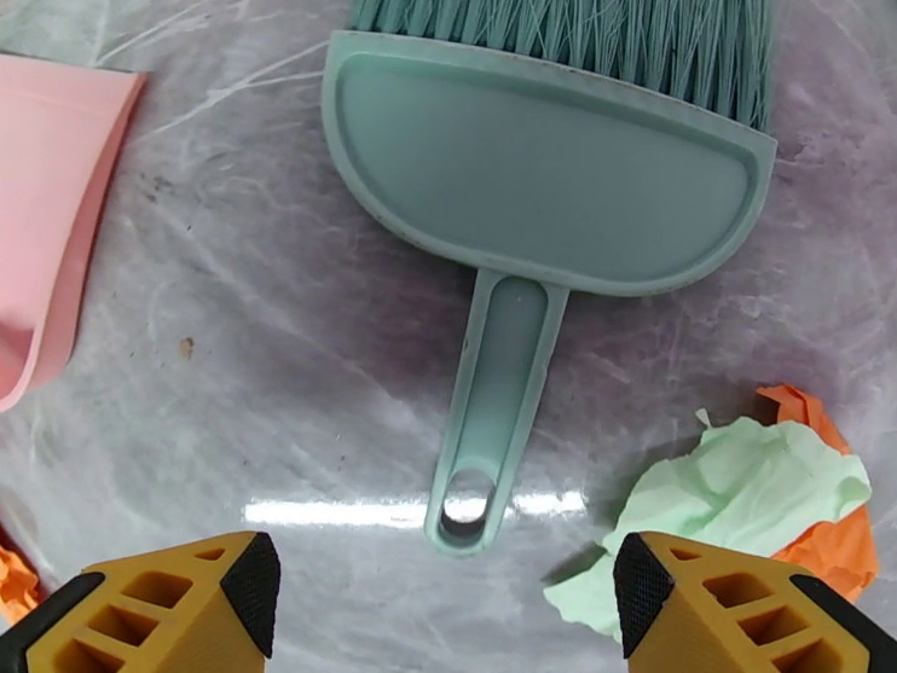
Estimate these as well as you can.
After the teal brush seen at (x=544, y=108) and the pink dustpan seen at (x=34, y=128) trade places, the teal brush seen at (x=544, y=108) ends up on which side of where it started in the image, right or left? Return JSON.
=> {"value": "left"}
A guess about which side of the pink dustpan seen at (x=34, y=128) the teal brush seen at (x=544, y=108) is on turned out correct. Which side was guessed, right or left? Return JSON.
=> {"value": "right"}
